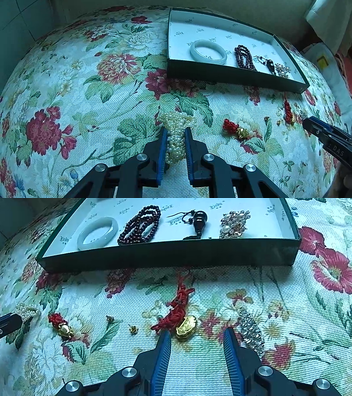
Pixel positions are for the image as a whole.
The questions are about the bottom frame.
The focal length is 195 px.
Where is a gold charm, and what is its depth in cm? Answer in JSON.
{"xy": [186, 326], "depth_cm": 15.4}
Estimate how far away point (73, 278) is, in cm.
21.9
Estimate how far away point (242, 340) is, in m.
0.15
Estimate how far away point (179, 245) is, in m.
0.17
